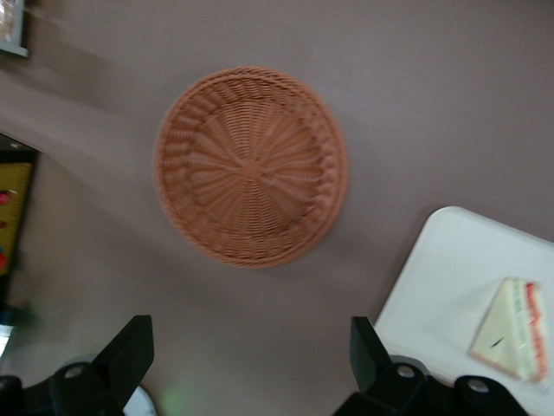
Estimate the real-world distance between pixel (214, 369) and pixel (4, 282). 0.447 metres
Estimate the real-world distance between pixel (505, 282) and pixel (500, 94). 0.279 metres
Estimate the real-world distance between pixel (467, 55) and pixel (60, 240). 0.748 metres
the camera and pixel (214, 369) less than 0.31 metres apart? No
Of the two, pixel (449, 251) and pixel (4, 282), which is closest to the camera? Pixel (449, 251)
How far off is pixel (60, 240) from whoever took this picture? 0.631 metres
